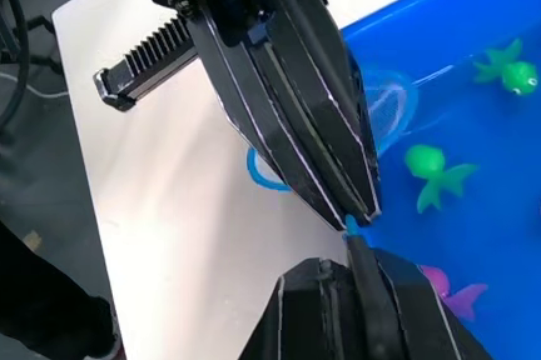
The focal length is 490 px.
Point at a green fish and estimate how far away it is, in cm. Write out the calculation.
Position in the image: (425, 160)
Opposite edges: (422, 178), (475, 165)
Size in pixels = sqrt((475 - 422)^2 + (178 - 165)^2) = 55 px
Actual size ≈ 2.8 cm
Depth = focal length * actual size / size in pixels = 490 * 2.8 / 55 = 24.9 cm
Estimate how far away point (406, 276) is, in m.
0.079
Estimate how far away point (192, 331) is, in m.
0.281
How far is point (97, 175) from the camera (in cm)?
37.8
